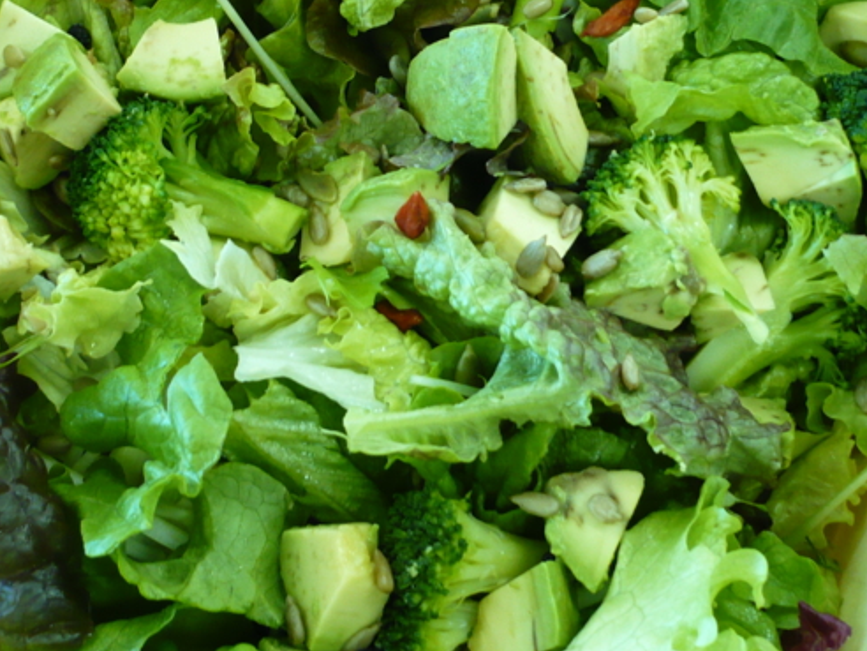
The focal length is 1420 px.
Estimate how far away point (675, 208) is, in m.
0.349
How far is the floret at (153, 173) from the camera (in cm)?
36.8
